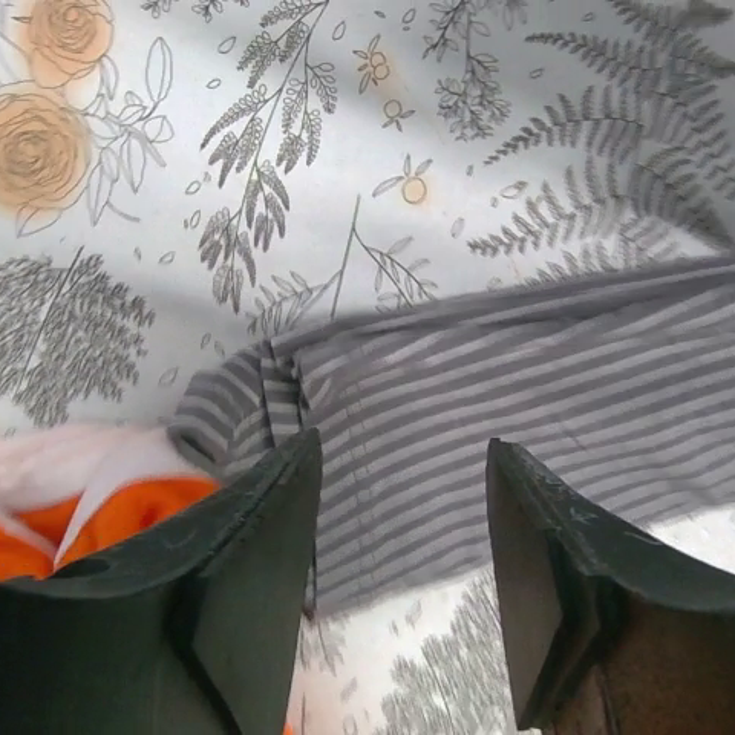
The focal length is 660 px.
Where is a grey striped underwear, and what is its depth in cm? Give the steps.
Location: (703, 383)
Edges: (599, 276), (653, 521)
Apparent size = √((653 − 599)² + (521 − 276)²) = 251 px
Actual size ≈ 9.0 cm
Depth = focal length × actual size ÷ apparent size = 660 × 9.0 ÷ 251 = 23.7 cm
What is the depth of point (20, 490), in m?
0.22
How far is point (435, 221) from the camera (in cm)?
22.3
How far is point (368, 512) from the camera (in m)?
0.23
